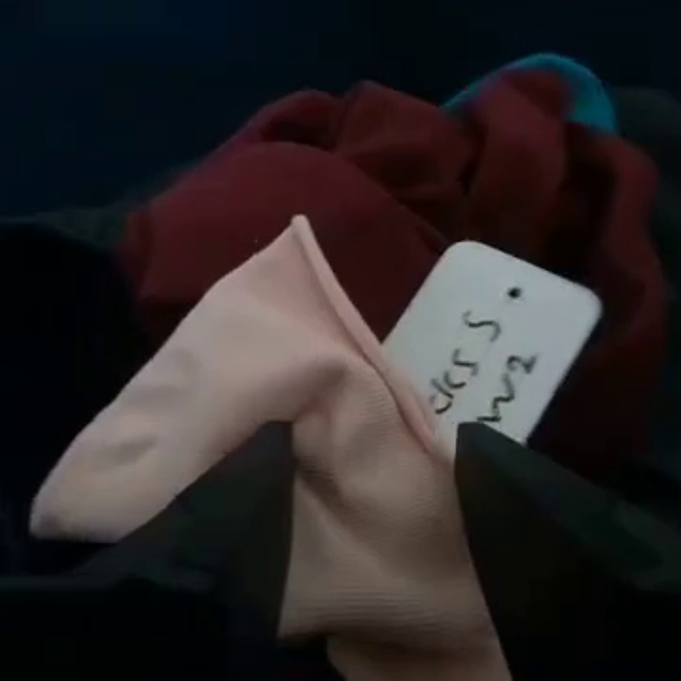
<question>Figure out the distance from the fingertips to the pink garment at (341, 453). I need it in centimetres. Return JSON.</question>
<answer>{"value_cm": 0.7}</answer>
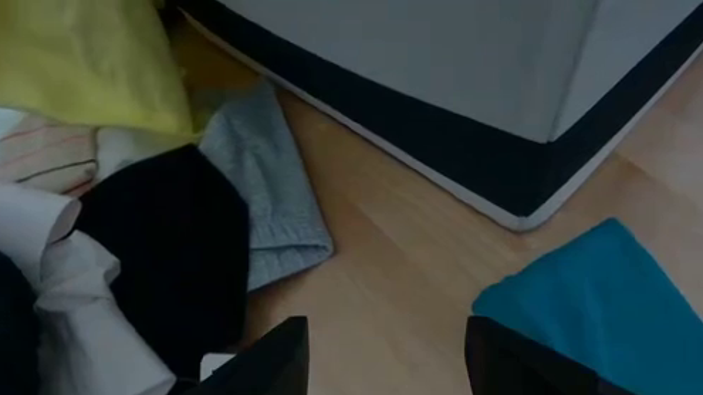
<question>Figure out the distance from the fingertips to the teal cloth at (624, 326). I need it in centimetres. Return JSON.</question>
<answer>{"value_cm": 14.3}</answer>
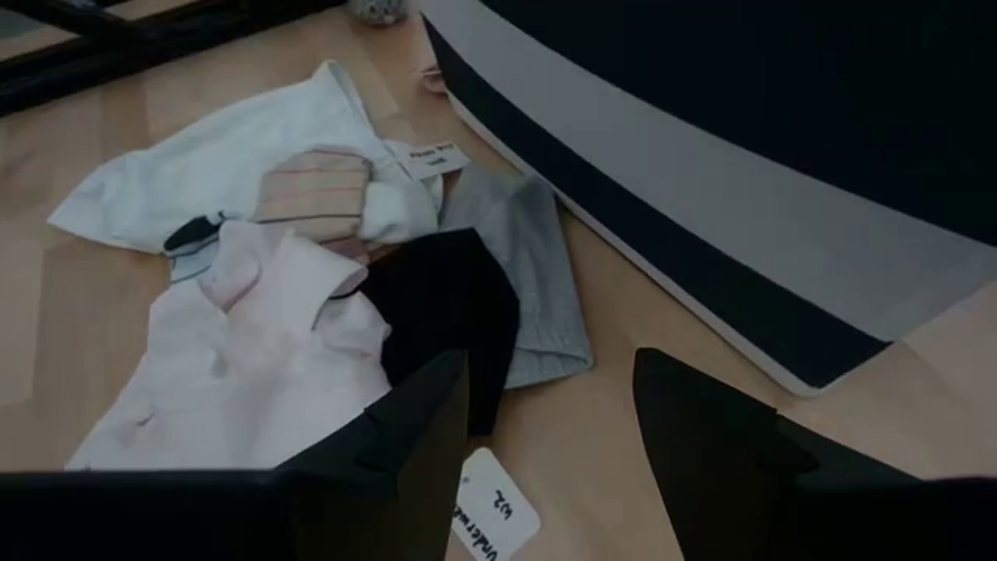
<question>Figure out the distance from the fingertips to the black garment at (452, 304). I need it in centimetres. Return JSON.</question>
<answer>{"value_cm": 17.3}</answer>
